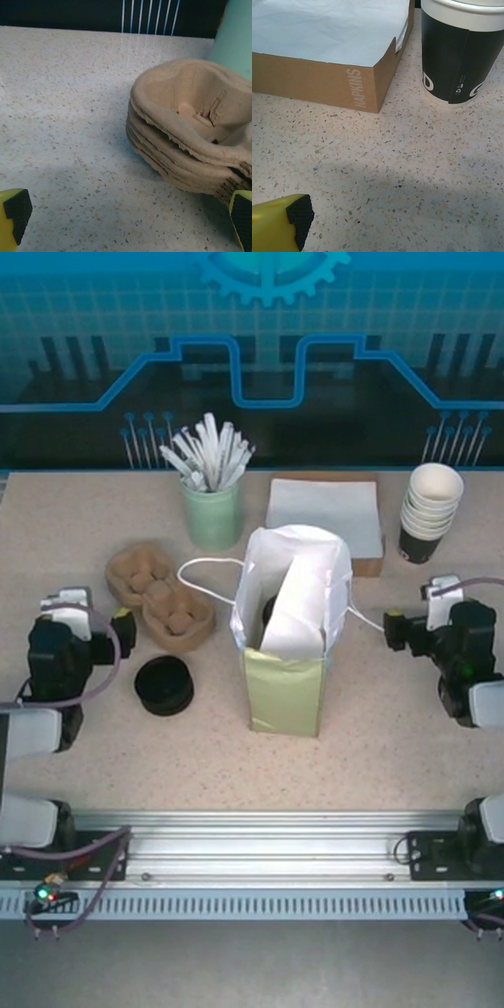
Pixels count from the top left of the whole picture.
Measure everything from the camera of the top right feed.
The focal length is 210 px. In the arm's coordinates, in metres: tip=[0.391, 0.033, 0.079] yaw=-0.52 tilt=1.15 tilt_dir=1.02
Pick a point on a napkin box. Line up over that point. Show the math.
Napkin box: at (319, 47)
Spot straight below the gripper: (405, 237)
Gap right in the picture ≈ -0.091 m
Gap up in the picture ≈ 0.165 m
Picture right, in the arm's axes = (cos(yaw), sin(yaw)) = (cos(-0.52), sin(-0.52)) = (0.868, -0.497)
Picture up, in the arm's axes = (-sin(yaw), cos(yaw)) = (0.497, 0.868)
Move = gap right × picture right + gap up × picture up = -0.091 × (0.868, -0.497) + 0.165 × (0.497, 0.868) = (0.003, 0.188) m
New position = tip + move = (0.391, 0.033) + (0.003, 0.188) = (0.394, 0.221) m
Distance to move = √(0.003² + 0.188²) = 0.188 m
Lined up before moving (within 0.02 m)? 0.188 ≥ 0.02, so no
